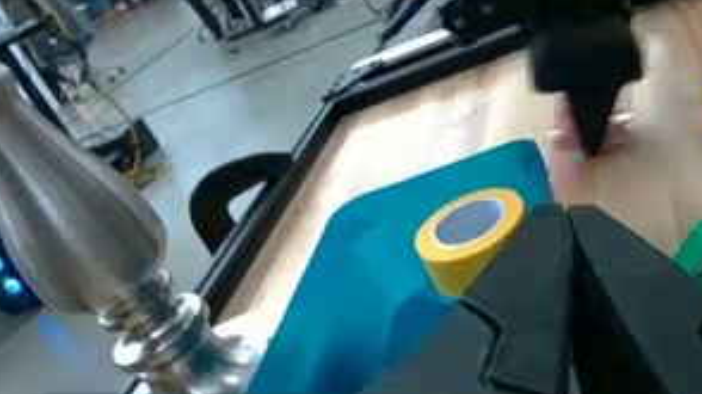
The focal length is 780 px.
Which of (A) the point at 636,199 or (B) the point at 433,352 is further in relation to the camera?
(A) the point at 636,199

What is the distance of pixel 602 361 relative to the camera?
0.265 ft

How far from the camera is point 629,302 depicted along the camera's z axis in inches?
2.91

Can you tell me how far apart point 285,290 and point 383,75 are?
39.0 centimetres

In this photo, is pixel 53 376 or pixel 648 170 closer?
pixel 648 170

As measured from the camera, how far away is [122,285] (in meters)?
0.390

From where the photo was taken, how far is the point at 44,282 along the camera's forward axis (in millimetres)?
387

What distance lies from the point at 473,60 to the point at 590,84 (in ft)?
1.380

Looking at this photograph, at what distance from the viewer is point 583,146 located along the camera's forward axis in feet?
1.563

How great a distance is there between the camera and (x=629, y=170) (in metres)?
0.437

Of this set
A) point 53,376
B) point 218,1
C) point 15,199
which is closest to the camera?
point 15,199

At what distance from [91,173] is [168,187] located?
3.392 m

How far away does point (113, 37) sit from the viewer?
5.317 meters

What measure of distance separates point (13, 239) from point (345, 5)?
4.845 meters

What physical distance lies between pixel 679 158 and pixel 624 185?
35 millimetres

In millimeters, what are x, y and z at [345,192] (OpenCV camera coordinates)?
(-3, -5, 693)

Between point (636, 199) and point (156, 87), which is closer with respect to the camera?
point (636, 199)

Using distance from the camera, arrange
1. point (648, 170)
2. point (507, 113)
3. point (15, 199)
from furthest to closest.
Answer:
point (507, 113) → point (648, 170) → point (15, 199)

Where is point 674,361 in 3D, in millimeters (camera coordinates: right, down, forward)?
(27, 14, 62)

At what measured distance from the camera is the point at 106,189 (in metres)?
0.387

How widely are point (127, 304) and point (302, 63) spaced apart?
4147 millimetres

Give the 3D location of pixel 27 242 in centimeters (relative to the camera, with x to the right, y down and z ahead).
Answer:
(-14.0, 1.9, 37.8)

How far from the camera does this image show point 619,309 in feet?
0.240
